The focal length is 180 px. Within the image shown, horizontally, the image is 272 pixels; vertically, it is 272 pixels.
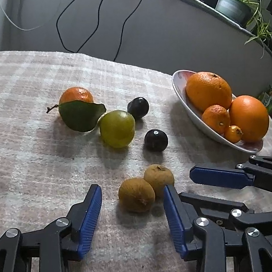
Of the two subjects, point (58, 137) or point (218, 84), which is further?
point (218, 84)

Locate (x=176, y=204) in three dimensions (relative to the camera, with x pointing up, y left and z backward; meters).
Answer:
(-0.040, -0.024, -0.095)

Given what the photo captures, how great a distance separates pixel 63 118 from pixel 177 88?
0.16m

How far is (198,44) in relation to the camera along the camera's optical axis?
567 mm

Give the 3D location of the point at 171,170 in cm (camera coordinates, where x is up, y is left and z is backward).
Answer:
(-3.5, -3.6, -17.5)

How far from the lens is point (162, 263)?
0.343 feet

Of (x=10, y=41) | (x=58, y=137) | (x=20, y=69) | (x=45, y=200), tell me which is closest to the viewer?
(x=45, y=200)

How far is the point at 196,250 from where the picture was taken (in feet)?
0.21

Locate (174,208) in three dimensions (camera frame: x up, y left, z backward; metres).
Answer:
(-0.041, -0.022, -0.092)

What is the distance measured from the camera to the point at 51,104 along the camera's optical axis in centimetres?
17.8

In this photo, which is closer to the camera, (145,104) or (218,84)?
(145,104)

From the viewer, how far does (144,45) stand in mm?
550

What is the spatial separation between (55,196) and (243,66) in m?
0.87

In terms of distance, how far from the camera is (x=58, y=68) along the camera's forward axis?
0.23 meters

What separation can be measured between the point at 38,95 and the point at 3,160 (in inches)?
3.63

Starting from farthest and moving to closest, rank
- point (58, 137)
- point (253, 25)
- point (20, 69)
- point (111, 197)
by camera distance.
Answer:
1. point (253, 25)
2. point (20, 69)
3. point (58, 137)
4. point (111, 197)

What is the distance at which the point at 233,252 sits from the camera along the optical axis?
61 mm

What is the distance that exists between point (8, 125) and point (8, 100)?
0.131 ft

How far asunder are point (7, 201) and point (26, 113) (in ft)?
0.31

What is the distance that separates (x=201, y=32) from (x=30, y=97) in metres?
0.61

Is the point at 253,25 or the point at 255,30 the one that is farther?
the point at 255,30

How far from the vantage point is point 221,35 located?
54.1 cm

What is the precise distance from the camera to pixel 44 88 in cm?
19.1
